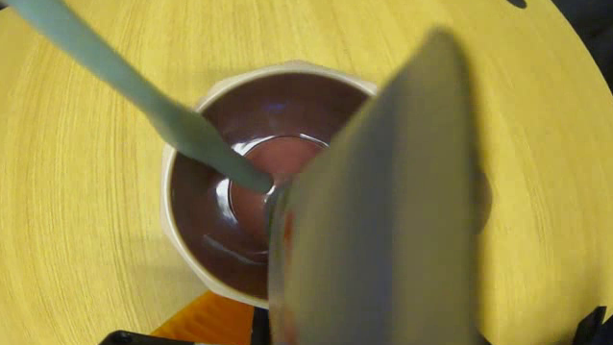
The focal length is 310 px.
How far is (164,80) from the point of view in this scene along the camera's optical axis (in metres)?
0.226

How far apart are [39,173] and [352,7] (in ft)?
1.115

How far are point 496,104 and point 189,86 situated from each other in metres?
0.272

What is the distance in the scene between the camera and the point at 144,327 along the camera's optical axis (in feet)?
0.582

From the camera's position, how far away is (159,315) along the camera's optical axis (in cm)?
18.1

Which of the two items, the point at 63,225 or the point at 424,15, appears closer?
the point at 63,225

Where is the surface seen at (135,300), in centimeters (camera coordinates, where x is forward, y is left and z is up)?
(18.3, 12.2, -11.0)

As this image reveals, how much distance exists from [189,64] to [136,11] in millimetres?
112

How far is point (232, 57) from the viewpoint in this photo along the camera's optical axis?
9.30 inches

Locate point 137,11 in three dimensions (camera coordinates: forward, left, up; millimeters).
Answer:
(238, 173, 183)

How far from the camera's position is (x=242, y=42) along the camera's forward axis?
0.240 meters

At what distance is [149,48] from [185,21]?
1.81 inches

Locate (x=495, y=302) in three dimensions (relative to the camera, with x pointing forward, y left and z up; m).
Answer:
(0.198, -0.155, -0.126)

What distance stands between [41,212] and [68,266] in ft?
0.184

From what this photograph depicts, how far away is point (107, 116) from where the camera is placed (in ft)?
0.688

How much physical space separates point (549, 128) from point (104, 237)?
16.53 inches

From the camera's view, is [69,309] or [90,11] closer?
[69,309]

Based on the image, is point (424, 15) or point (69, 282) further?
point (424, 15)

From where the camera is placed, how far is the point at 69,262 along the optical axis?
17.9 cm

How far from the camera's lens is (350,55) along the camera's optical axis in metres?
0.243

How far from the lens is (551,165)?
23.5 centimetres
